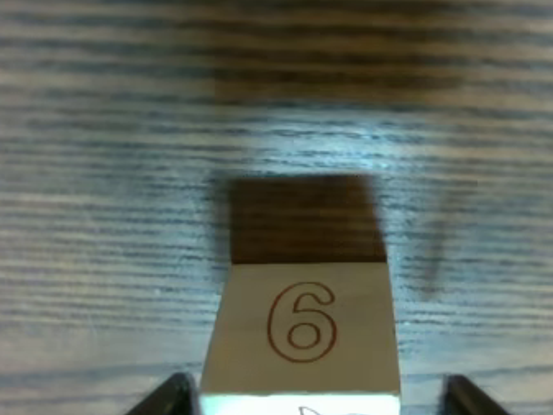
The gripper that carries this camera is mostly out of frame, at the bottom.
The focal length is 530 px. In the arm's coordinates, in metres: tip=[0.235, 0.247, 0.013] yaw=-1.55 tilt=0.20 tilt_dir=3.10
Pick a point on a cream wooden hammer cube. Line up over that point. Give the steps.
Cream wooden hammer cube: pixel (299, 387)
Spot straight below the gripper: (314, 403)
Gap right in the picture ≈ -0.003 m
Gap up in the picture ≈ 0.015 m
Picture right, in the arm's axes = (cos(yaw), sin(yaw)) = (cos(-1.55), sin(-1.55)) = (0.021, -1.000)
Picture up, in the arm's axes = (-sin(yaw), cos(yaw)) = (1.000, 0.021)
Move = gap right * picture right + gap up * picture up = -0.003 * (0.021, -1.000) + 0.015 * (1.000, 0.021) = (0.015, 0.003) m
Target = tip + move = (0.235, 0.247) + (0.015, 0.003) = (0.250, 0.250) m
Length of the move = sqrt(0.015^2 + 0.003^2) = 0.015 m
Already lined up (within 0.02 m)? 0.015 < 0.02, so yes
